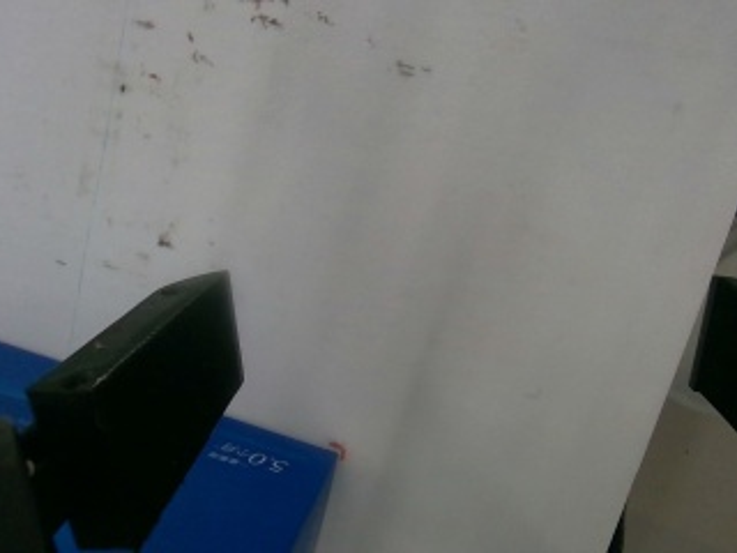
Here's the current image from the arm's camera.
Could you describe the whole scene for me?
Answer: A pale, flat surface with scattered dark smudges and specks fills most of the view. A blue item with white printing sits at the lower left, partly hidden by a dark gripper finger. Another dark finger pokes in at the right edge.
Estimate depth: pixel <629, 277>. (in inches) Format: JSON
Answer: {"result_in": 8.8}
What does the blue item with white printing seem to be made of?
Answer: It looks like printed cardboard.
What's the range from the camera to the box at <261, 478> in inches? Format: JSON
Answer: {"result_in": 8.8}
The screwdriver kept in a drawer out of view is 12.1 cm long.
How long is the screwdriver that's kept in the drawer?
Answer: The screwdriver is 12.1 cm long.
From the camera, how far is pixel <551, 376> in inches? Format: JSON
Answer: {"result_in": 9.2}
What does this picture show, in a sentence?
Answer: It shows a gripper's two dark fingers above a smudged whitish surface, with a blue printed item at the lower left.
